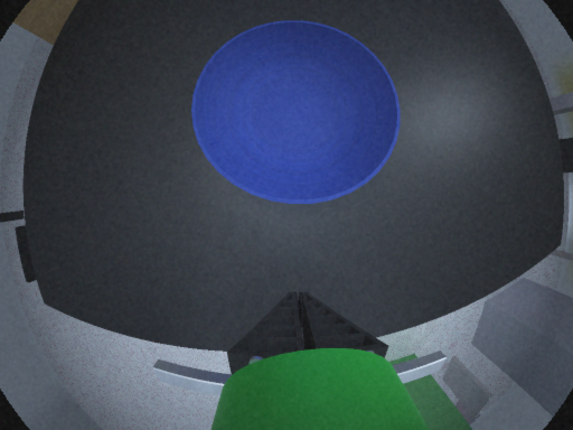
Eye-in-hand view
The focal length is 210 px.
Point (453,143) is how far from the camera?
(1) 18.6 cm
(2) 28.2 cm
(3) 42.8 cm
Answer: (1)
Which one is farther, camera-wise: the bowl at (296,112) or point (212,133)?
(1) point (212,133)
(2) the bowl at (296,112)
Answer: (2)
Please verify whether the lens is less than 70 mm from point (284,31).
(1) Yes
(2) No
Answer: (2)
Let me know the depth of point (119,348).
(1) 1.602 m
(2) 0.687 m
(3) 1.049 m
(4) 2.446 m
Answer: (3)
